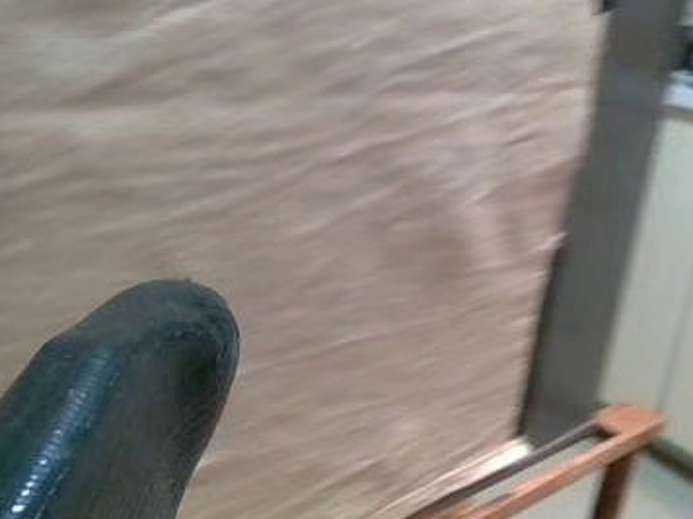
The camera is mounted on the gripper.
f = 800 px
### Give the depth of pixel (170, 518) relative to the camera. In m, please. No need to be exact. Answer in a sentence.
In camera coordinates, pixel (170, 518) has a depth of 0.09 metres.

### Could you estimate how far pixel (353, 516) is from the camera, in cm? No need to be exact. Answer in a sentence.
The camera sees pixel (353, 516) at a depth of 40 centimetres.

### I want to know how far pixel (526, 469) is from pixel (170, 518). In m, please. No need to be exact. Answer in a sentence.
The 3D distance between pixel (526, 469) and pixel (170, 518) comes to 0.43 metres.

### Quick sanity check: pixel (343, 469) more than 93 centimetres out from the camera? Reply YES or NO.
NO

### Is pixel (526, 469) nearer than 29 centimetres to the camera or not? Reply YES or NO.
NO

